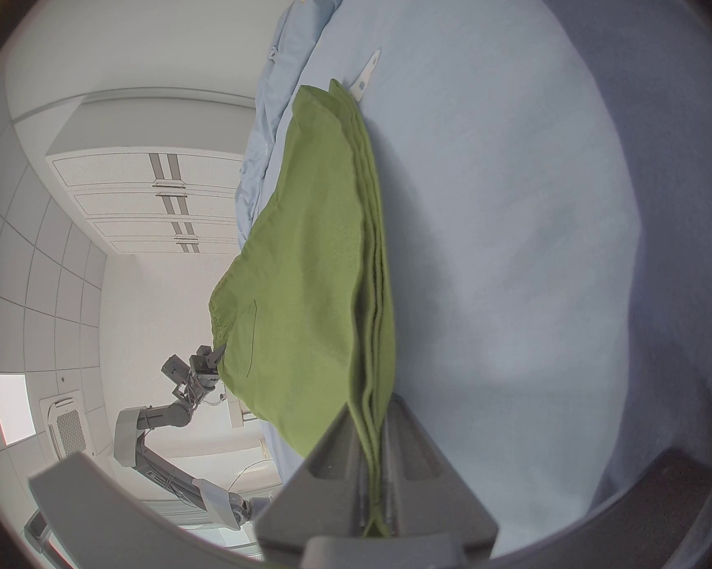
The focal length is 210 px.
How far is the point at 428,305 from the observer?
2.87 inches

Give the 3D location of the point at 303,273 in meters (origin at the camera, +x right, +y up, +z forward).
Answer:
(-0.033, 0.007, 0.136)

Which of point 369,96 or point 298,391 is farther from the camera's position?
point 298,391

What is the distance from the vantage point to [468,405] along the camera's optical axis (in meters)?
0.056

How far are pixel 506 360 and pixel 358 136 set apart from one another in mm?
118

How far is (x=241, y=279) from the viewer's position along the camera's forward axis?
1.012 feet

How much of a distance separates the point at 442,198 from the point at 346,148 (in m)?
0.063

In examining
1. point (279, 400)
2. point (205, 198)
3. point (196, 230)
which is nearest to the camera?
point (279, 400)

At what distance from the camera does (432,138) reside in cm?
7.0

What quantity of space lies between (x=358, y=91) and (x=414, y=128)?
0.267 ft

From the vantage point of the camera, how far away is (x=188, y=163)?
101.0 centimetres

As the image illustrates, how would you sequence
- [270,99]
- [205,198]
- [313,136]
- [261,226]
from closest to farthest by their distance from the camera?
[313,136] → [261,226] → [270,99] → [205,198]

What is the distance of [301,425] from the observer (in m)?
0.133

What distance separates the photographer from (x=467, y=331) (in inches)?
2.32

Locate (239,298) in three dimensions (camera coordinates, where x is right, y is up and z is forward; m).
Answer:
(-0.200, -0.024, 0.343)

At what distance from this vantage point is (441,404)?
0.065 m

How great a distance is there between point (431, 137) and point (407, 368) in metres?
0.091

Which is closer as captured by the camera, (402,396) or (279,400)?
(402,396)

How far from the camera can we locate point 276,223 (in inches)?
8.88

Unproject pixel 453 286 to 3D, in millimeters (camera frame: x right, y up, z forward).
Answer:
(31, -1, 64)

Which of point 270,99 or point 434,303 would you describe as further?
point 270,99

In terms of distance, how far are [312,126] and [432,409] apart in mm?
181

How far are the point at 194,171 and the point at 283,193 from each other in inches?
56.97
